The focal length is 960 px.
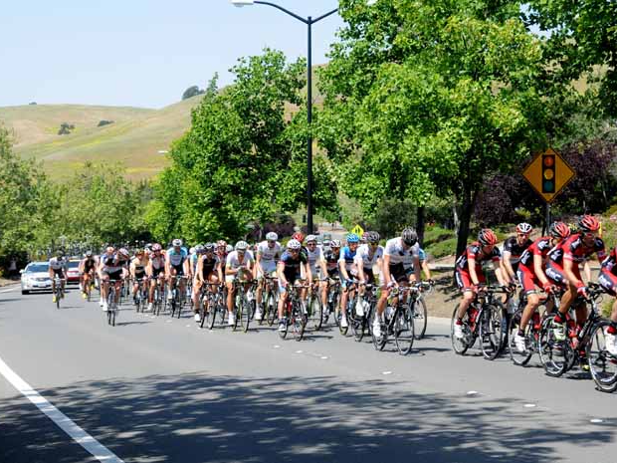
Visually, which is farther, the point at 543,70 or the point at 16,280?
the point at 16,280

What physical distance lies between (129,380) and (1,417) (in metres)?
2.75

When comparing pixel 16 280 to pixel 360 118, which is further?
pixel 16 280

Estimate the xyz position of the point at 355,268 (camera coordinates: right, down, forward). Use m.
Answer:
(0.86, 0.67, 17.47)

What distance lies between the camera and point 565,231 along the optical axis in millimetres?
11963

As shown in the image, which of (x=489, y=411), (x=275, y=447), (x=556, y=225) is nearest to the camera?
(x=275, y=447)

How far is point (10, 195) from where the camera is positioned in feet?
256

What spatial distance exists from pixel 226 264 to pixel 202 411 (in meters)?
10.5

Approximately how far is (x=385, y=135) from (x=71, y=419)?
19.2m

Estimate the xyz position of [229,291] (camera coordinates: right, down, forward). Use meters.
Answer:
(-1.64, 1.24, 19.87)

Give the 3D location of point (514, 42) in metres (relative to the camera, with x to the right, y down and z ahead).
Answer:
(5.68, -5.20, 26.39)

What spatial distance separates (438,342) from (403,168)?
11.7m

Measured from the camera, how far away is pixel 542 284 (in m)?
11.9

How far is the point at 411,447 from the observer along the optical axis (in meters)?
7.71

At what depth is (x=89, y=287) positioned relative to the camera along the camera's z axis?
108ft

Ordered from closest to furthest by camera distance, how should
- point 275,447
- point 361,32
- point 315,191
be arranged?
1. point 275,447
2. point 361,32
3. point 315,191

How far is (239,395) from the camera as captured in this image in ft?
35.1

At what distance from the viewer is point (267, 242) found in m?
19.3

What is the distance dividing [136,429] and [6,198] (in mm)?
68055

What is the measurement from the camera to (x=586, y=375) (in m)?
11.8

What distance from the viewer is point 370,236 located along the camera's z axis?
15964 millimetres

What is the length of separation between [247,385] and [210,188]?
123 ft

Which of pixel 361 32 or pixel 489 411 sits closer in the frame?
pixel 489 411
